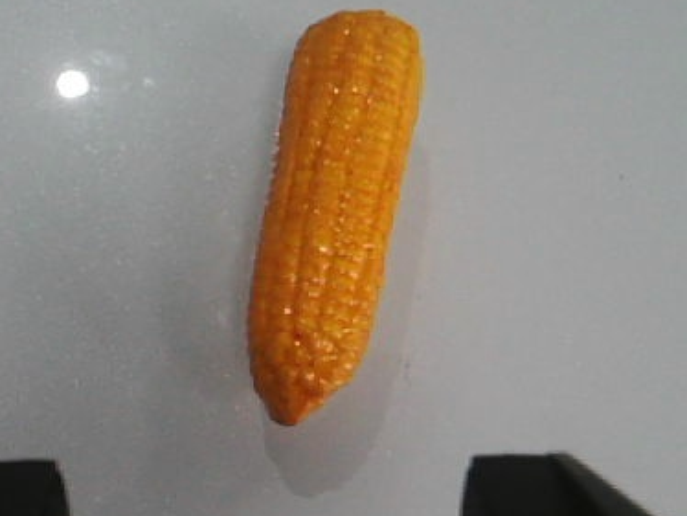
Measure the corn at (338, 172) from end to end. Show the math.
Physical size ~ 13.3 cm
Opposite edges: (294, 423), (367, 11)
Size in the image = sqrt((367 - 294)**2 + (423 - 11)**2) = 418 px
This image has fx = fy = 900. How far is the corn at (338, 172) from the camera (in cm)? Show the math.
Distance from the camera = focal length * physical size / size in the image = 900 * 13.3 / 418 = 28.6 cm
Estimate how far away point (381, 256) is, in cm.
27.3
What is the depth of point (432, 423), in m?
0.290
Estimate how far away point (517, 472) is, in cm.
10.3
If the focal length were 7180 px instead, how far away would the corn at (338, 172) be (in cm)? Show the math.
Distance from the camera = focal length * physical size / size in the image = 7180 * 13.3 / 418 = 228.5 cm
